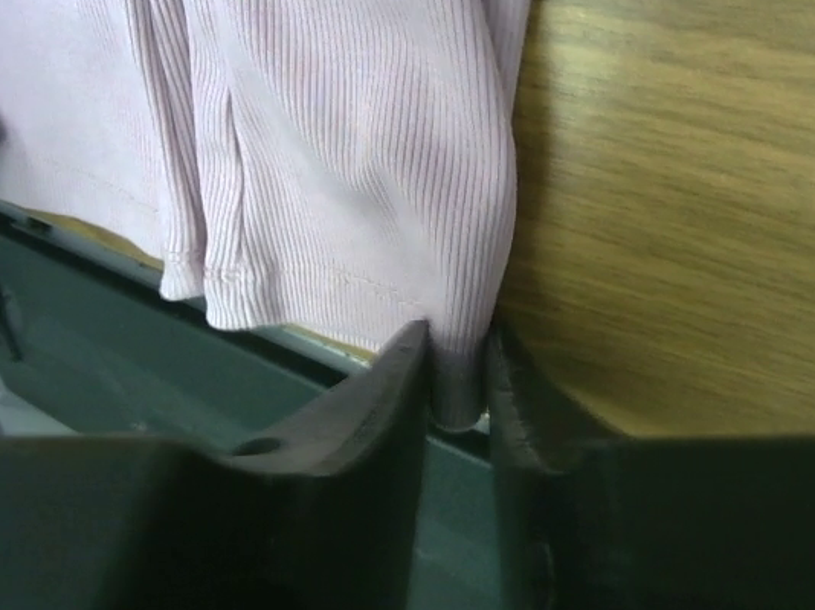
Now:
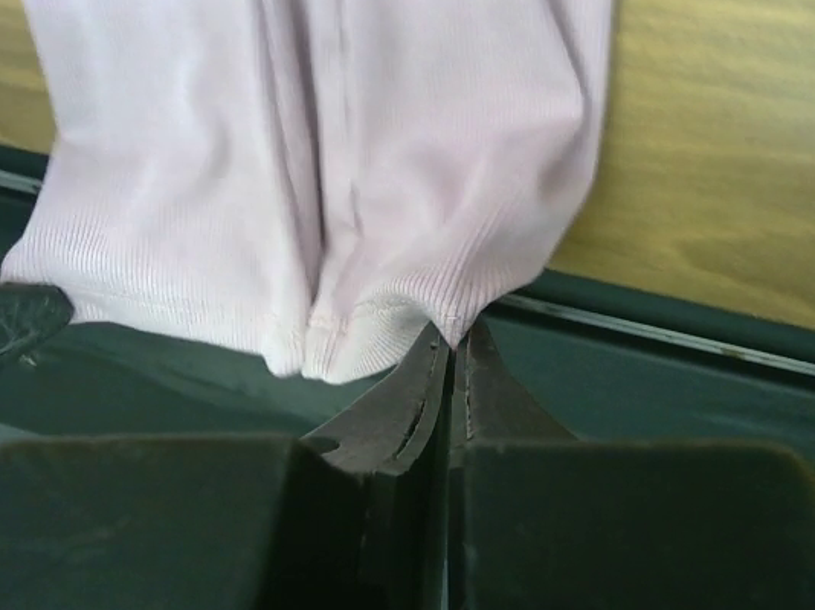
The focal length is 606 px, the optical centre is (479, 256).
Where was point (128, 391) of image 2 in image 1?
hidden
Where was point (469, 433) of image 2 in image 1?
on the gripper
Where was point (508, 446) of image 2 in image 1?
on the gripper
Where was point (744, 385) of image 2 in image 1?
out of view
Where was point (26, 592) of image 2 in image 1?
on the gripper
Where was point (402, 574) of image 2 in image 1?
on the gripper
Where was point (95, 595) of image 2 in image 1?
on the gripper
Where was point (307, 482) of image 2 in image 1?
on the gripper
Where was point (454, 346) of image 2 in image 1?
on the gripper
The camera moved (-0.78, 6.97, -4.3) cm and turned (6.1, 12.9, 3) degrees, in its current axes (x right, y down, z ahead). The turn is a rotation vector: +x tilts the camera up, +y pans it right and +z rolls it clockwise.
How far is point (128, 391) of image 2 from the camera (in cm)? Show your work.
In image 1: hidden, so can't triangulate
Depth ≈ 26.5 cm
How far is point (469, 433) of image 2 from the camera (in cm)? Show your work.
In image 1: it moves with the camera, so can't triangulate
Depth ≈ 7.9 cm
